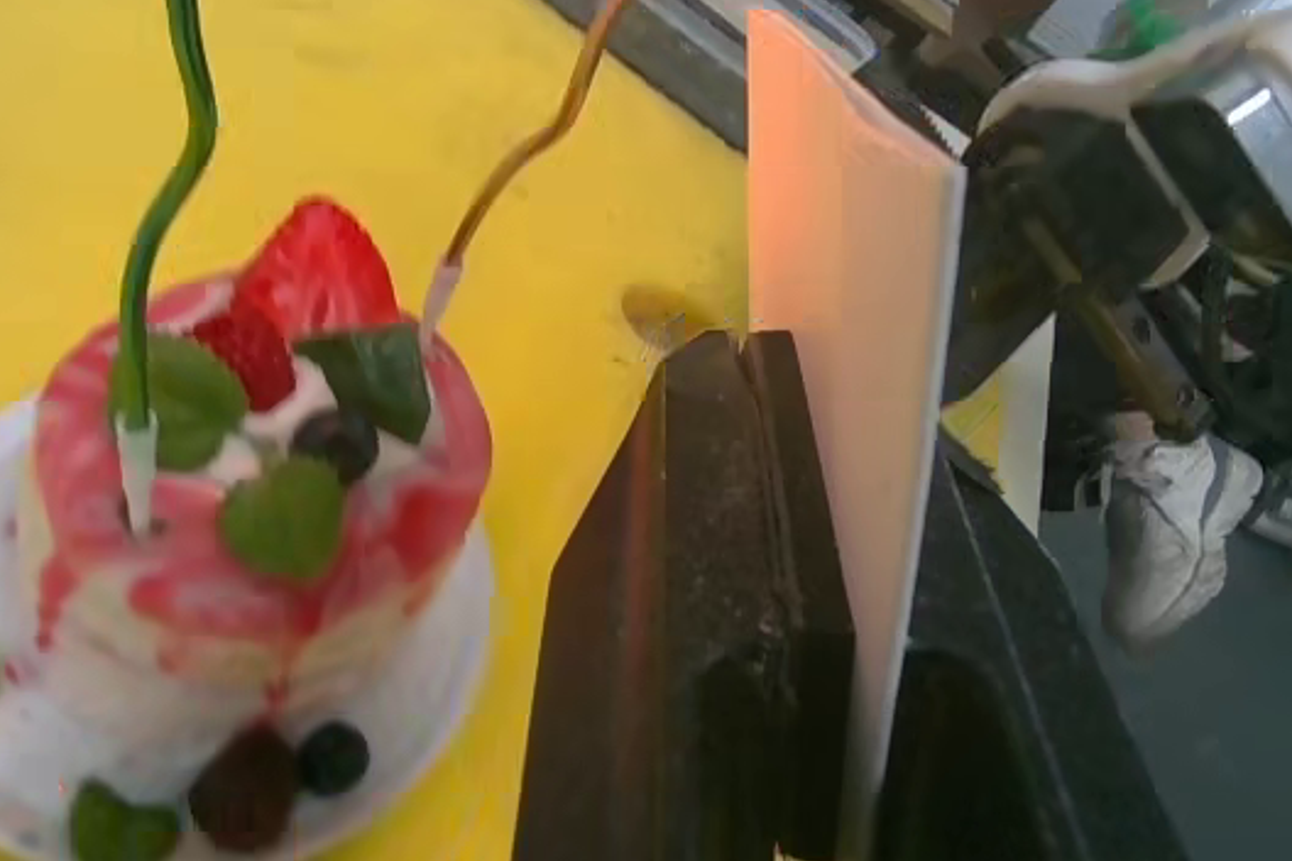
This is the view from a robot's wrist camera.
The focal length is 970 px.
To move the dark berry toward the middle of the image, do I slide it left or right?
Answer:
right
Would a gripper entering from the right border of the photo reach the green leaf sooner than one entering from the left border?
Answer:
no
